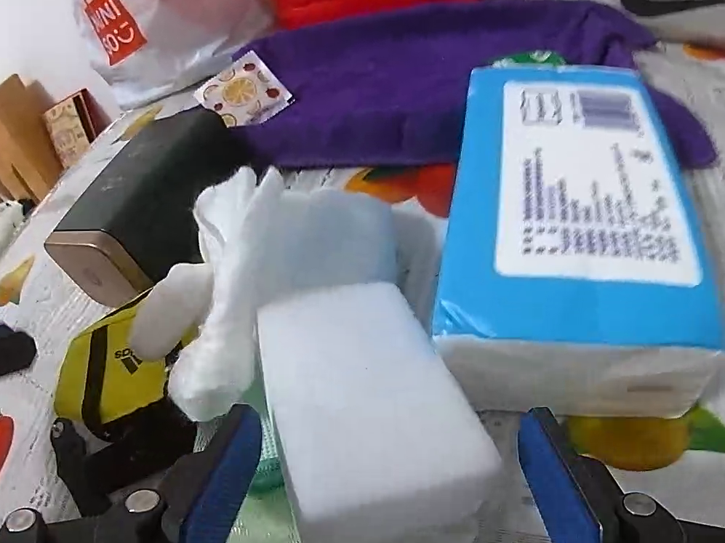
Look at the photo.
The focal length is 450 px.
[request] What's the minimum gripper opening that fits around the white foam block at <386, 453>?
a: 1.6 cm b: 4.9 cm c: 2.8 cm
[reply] b
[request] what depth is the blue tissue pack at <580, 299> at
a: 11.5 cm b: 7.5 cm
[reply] a
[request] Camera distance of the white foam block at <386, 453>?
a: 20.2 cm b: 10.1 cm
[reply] b
